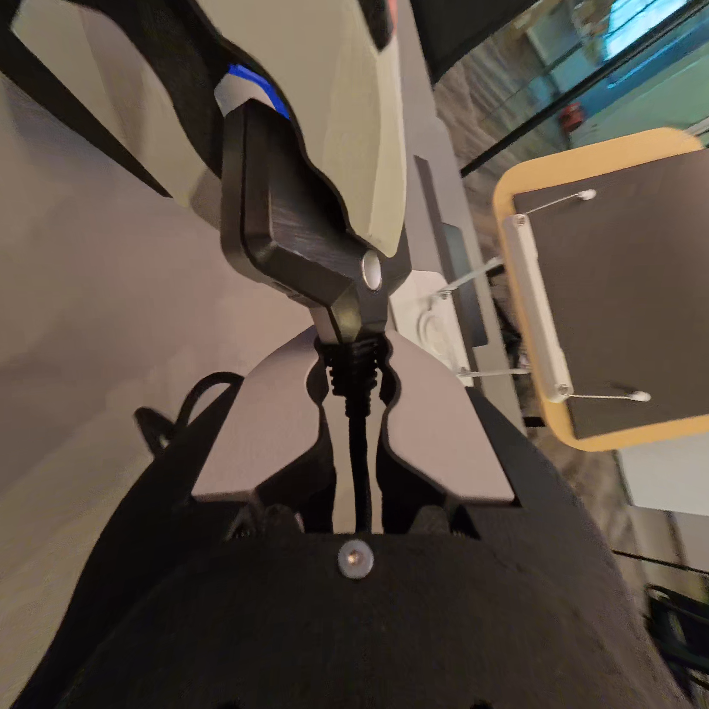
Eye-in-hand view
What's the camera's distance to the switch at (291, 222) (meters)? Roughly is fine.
0.07m
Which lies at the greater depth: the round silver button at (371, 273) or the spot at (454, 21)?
the spot at (454, 21)
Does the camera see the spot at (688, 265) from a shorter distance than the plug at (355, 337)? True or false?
false
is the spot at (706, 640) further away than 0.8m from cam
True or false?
true
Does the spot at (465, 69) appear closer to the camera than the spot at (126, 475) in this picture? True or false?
false
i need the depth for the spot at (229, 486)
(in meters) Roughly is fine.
0.06m
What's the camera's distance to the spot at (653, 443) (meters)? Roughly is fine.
3.46m
